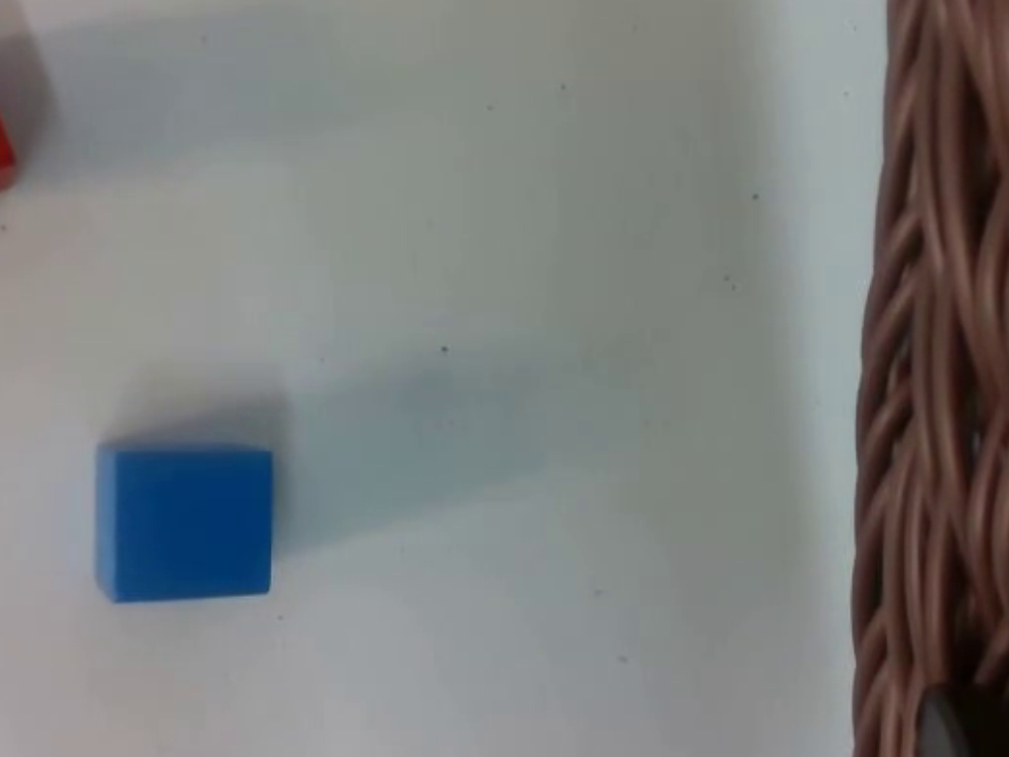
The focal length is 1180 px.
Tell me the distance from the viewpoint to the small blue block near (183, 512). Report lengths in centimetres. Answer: 22.5 cm
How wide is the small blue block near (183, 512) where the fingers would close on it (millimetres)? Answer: 32 mm
